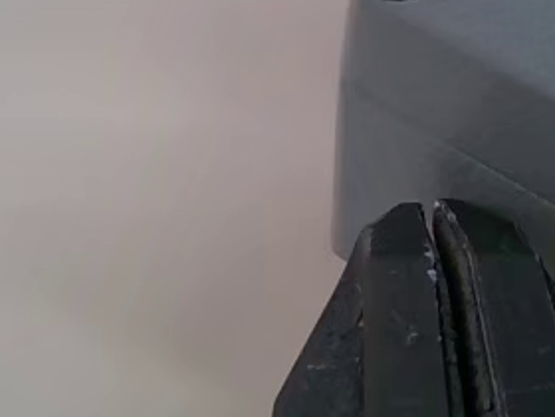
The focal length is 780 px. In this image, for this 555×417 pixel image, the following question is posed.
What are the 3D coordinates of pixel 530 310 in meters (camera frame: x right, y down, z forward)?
(0.024, 0.010, 0.072)

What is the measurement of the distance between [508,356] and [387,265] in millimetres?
19

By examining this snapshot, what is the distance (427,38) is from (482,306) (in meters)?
0.028

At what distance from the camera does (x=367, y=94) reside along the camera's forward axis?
9.1 centimetres

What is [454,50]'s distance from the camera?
0.079 meters

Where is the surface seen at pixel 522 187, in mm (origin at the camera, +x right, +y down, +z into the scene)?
(27, -2, 85)

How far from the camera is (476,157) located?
8.6 centimetres

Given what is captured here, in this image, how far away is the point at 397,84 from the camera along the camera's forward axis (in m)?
0.087

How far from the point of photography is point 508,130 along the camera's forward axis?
0.081 metres

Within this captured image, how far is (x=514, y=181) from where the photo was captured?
0.278 feet

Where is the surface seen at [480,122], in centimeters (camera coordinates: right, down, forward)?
(2.2, -0.9, 8.3)

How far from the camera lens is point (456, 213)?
91 millimetres

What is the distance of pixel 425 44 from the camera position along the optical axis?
8.0 cm

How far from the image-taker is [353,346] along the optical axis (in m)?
0.070
